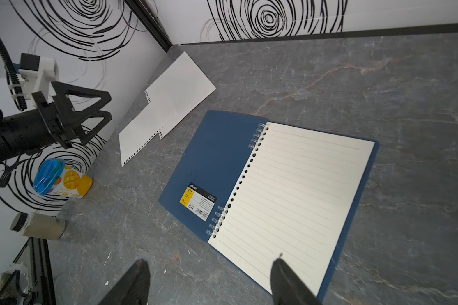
Distance from the fingertips to the navy notebook at (217, 164): 26 cm.
